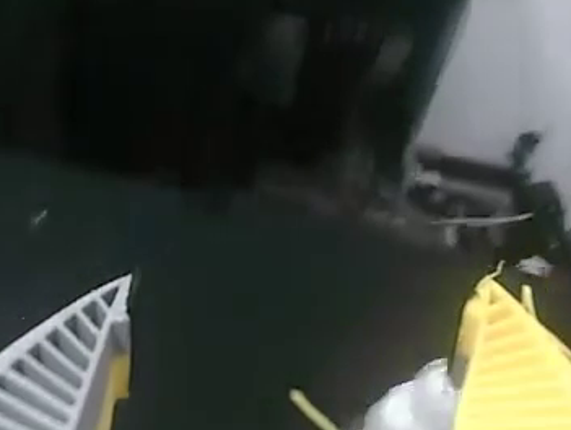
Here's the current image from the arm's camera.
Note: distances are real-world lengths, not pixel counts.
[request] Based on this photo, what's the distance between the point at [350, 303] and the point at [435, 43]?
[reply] 1.382 m
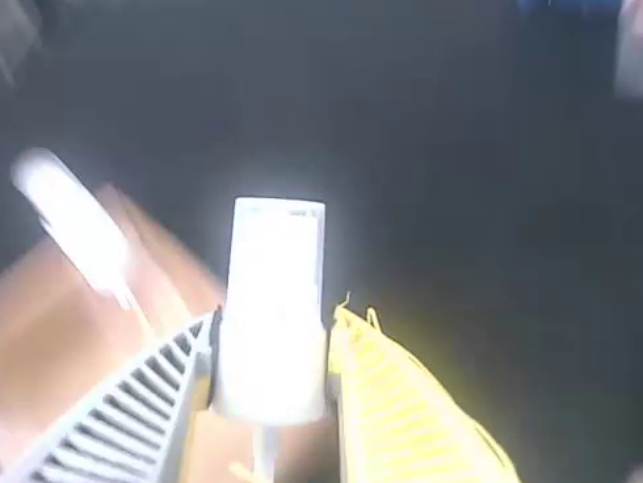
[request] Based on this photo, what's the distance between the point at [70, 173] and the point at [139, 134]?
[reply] 0.066 m
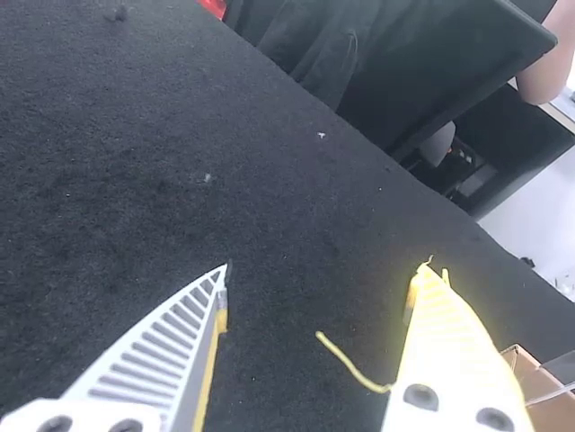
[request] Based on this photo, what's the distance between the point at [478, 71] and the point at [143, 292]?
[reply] 0.554 m
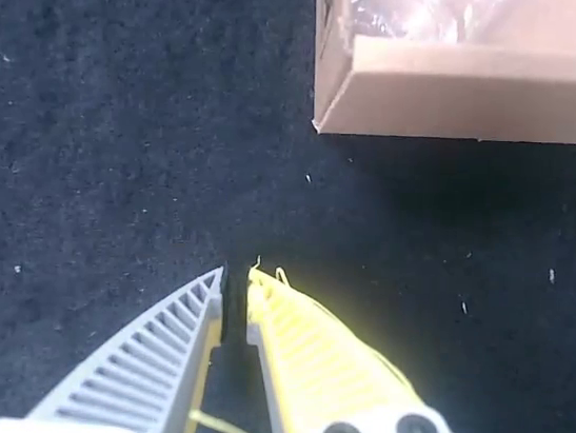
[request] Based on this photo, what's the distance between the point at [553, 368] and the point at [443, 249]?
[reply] 0.049 m
